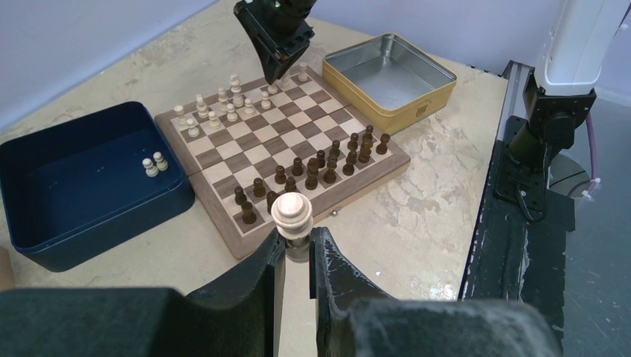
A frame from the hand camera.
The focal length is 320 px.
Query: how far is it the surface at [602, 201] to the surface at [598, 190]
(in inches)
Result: 0.8 in
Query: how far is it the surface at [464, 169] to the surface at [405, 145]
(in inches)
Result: 4.0 in
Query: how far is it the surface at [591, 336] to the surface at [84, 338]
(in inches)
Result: 19.3 in
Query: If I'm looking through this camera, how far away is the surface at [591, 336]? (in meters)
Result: 0.357 m
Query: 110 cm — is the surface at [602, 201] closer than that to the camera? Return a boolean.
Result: true
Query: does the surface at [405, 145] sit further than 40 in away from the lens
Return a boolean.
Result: false
